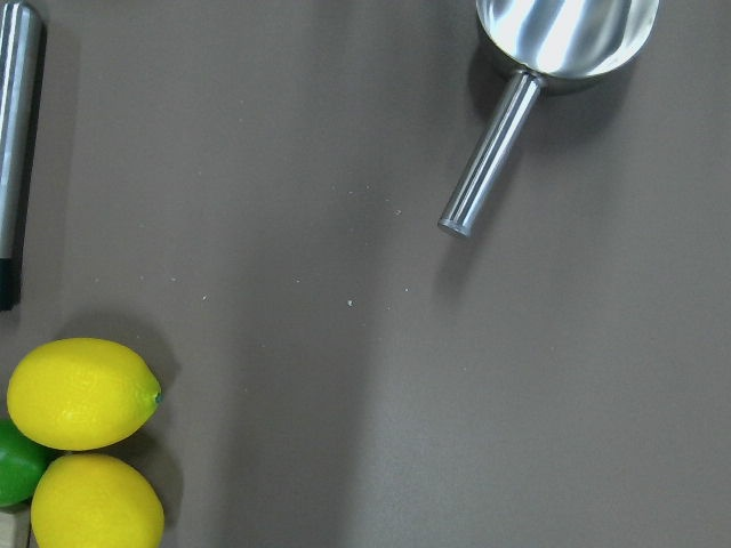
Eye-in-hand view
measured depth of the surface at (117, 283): 14.1 inches
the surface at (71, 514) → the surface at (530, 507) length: 10.6 inches
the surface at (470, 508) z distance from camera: 13.0 inches
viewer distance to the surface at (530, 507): 12.8 inches
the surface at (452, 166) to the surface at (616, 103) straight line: 4.1 inches
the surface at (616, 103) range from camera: 12.5 inches
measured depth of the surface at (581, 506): 12.7 inches
